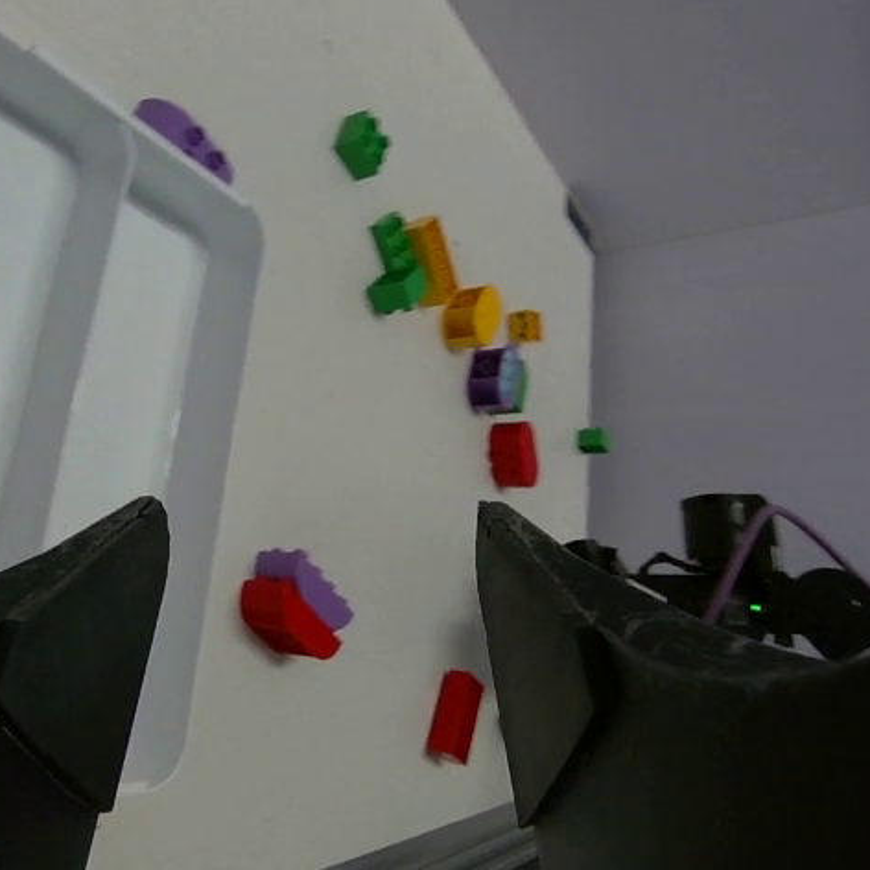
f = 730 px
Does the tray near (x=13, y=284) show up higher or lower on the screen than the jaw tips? Higher.
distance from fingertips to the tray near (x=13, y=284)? Approximately 21.1 cm.
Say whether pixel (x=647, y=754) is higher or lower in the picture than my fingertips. Lower.
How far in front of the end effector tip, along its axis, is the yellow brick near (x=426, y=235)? Approximately 38.4 cm.
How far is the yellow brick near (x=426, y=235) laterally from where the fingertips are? Right: 6.4 cm.
